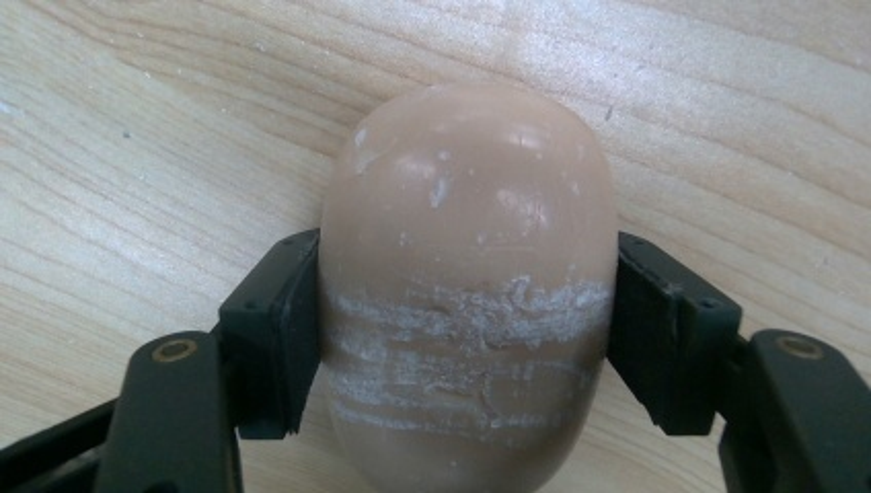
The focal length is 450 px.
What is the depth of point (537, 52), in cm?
8.6
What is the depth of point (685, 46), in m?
0.085
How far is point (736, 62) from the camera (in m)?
0.086
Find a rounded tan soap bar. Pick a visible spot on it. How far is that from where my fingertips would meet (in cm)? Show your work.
Where the fingertips would meet: at (470, 272), depth: about 11.2 cm
Rounded tan soap bar: at (469, 220), depth: about 6.6 cm
Ahead = object depth - fingertip depth = 6.6 - 11.2 = -4.6 cm
Right of the fingertips: about -0.4 cm
Down from the fingertips: about -1.0 cm
Distance = sqrt(ahead^2 + right^2 + down^2) = sqrt((-4.6)^2 + (-0.4)^2 + (-1.0)^2) = 4.7 cm
